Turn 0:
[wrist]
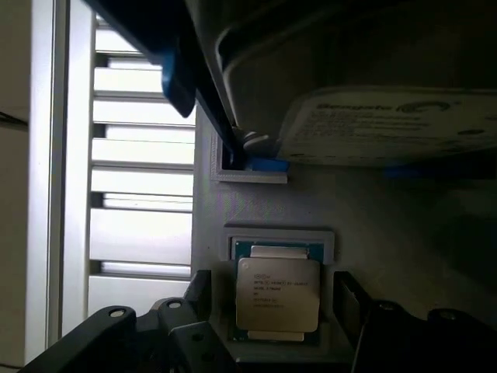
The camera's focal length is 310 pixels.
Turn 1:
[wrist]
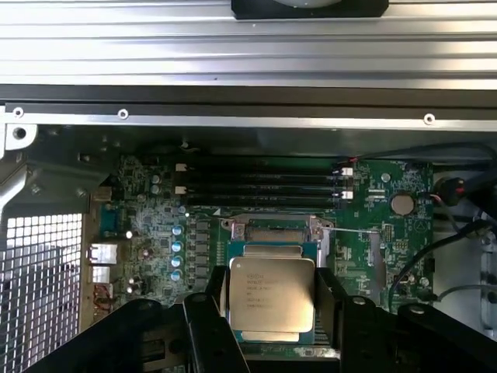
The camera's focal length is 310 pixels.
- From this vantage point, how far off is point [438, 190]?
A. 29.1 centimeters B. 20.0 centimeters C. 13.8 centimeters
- A. 29.1 centimeters
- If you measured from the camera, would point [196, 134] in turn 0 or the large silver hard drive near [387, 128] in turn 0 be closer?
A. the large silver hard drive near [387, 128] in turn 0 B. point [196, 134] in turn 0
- A. the large silver hard drive near [387, 128] in turn 0
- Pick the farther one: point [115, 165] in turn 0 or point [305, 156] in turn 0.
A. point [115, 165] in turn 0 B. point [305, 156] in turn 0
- A. point [115, 165] in turn 0
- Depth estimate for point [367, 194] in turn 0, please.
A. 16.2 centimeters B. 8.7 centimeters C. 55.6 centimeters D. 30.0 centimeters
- A. 16.2 centimeters
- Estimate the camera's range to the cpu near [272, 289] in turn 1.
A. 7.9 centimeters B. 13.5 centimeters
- B. 13.5 centimeters
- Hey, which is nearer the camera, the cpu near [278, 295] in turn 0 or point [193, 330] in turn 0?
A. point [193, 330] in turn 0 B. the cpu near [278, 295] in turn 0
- A. point [193, 330] in turn 0
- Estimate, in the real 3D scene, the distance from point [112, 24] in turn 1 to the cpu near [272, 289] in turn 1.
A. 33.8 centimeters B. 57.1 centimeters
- A. 33.8 centimeters
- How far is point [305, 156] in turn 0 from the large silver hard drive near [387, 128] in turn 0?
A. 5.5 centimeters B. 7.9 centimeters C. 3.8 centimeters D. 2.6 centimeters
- A. 5.5 centimeters
